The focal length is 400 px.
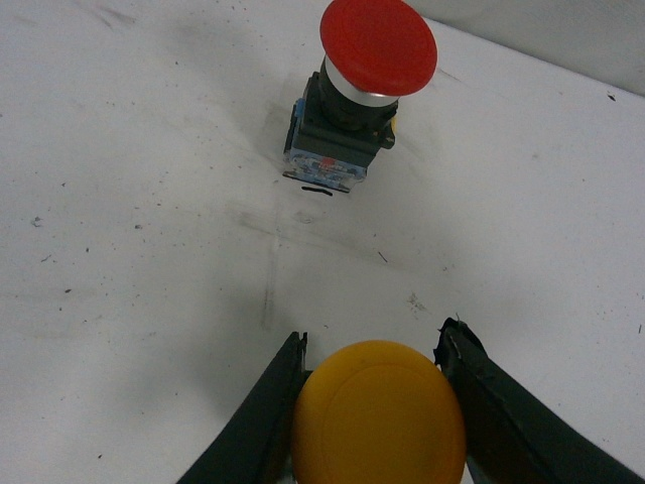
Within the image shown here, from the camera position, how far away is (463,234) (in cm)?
20.0

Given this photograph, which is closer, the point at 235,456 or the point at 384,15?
the point at 235,456

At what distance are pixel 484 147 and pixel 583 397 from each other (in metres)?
0.14

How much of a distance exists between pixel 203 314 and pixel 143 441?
48mm

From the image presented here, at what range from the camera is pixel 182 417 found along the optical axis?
0.14 m

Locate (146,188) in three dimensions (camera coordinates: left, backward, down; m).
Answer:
(0.073, -0.164, -0.024)

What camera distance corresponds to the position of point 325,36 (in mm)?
119

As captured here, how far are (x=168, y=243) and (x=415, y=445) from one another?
0.396ft

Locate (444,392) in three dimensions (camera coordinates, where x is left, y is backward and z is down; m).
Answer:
(-0.026, -0.085, 0.031)

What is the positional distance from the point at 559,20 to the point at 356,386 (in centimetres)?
24.5

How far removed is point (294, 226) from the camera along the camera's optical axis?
0.581ft

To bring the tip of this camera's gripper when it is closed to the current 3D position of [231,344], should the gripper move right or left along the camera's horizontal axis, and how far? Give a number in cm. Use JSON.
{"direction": "left", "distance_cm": 4.4}

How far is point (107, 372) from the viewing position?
142 mm

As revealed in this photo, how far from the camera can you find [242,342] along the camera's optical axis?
15.7 centimetres

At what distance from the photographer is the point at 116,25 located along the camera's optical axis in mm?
183

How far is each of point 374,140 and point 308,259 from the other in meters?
0.06

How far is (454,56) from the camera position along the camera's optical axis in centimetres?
23.5

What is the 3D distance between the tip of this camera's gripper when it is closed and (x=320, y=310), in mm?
69

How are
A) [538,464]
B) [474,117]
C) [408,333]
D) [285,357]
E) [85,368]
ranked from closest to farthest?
[538,464]
[285,357]
[85,368]
[408,333]
[474,117]

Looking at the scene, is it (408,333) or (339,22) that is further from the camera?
(408,333)

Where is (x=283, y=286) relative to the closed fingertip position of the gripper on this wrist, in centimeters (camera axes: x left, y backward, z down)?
(2.4, -6.7, -0.6)

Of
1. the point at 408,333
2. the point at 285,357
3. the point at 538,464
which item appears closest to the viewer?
the point at 538,464

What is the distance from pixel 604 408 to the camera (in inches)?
7.59

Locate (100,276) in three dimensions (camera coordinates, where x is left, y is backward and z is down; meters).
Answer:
(0.084, -0.150, 0.011)

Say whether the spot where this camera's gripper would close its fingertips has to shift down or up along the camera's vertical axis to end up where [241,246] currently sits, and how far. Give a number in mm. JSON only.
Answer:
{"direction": "up", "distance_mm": 23}

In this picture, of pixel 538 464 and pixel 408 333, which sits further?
pixel 408 333

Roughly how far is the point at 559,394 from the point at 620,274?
0.08 m
